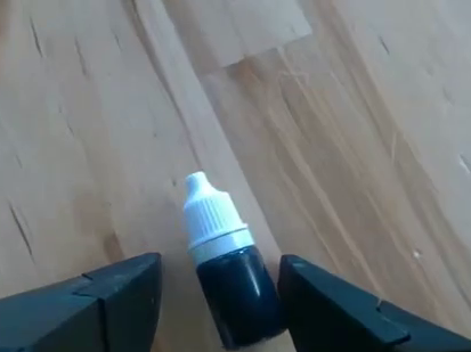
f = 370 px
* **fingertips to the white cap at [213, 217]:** 2 centimeters
